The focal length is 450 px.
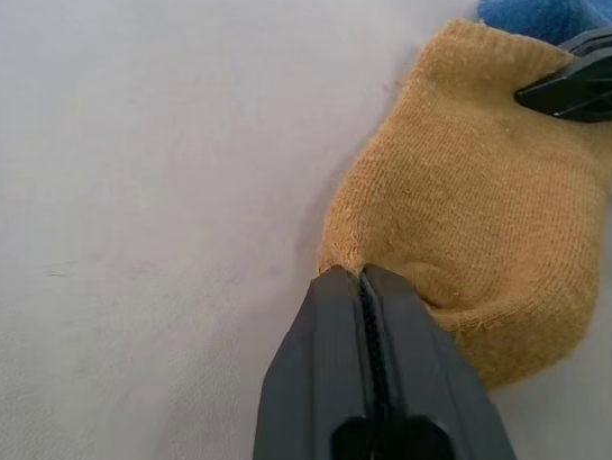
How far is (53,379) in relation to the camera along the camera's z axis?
0.088 m

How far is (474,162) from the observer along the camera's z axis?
0.461 feet

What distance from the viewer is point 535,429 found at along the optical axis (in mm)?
98

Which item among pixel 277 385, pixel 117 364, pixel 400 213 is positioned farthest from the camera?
pixel 400 213

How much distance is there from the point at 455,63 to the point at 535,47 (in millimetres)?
32

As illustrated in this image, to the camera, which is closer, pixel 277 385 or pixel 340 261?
pixel 277 385

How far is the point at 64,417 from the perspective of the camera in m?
0.084

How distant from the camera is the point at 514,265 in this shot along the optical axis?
0.115 metres

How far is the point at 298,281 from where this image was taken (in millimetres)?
109

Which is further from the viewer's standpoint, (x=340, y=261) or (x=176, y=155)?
(x=176, y=155)

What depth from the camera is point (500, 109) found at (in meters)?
0.165

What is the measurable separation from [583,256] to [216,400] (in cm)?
9.8

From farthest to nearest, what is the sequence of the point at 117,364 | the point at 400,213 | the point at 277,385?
the point at 400,213 → the point at 117,364 → the point at 277,385

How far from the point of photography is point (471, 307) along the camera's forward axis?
0.108 meters

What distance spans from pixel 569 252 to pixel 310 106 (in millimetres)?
90

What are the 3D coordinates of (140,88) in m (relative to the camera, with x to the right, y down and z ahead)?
(-0.051, -0.044, 0.139)

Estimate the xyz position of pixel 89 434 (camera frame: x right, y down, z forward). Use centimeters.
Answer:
(-4.2, 3.9, 8.3)

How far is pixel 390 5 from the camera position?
0.673 feet

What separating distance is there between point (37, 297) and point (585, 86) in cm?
18.4

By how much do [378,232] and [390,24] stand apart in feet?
0.401

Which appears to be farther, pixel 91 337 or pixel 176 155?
pixel 176 155

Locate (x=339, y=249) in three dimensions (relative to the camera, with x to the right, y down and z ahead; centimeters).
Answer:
(0.8, 0.5, 10.9)
